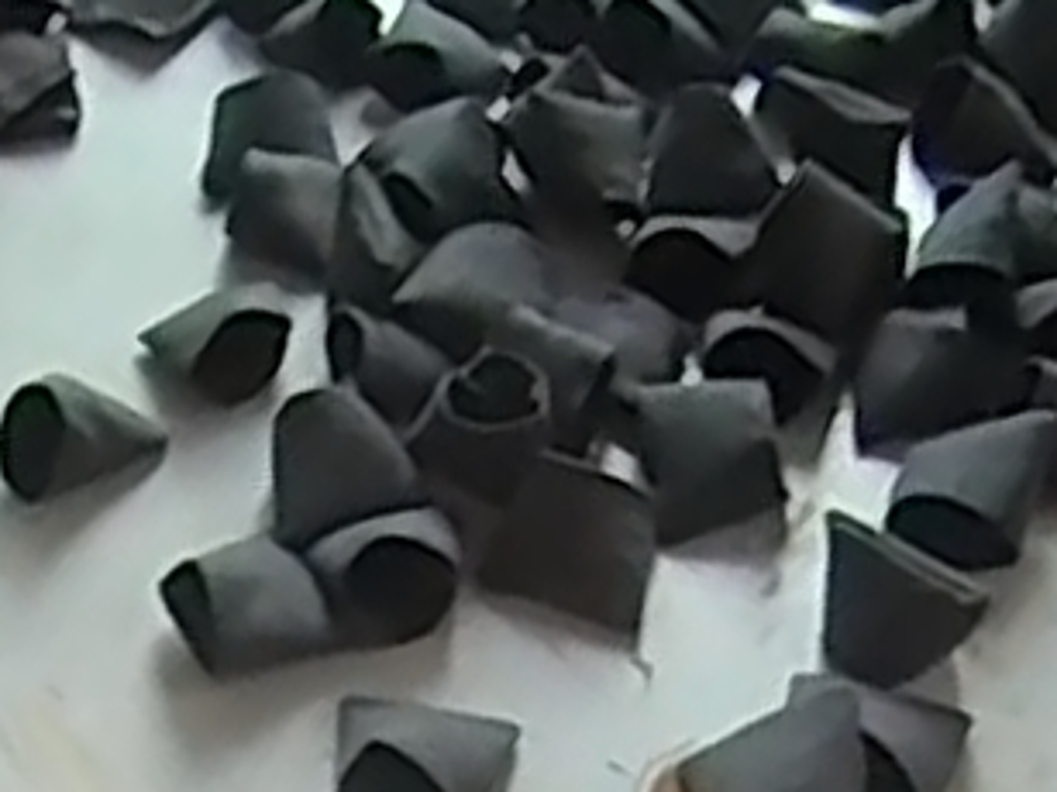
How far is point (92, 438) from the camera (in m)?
0.565
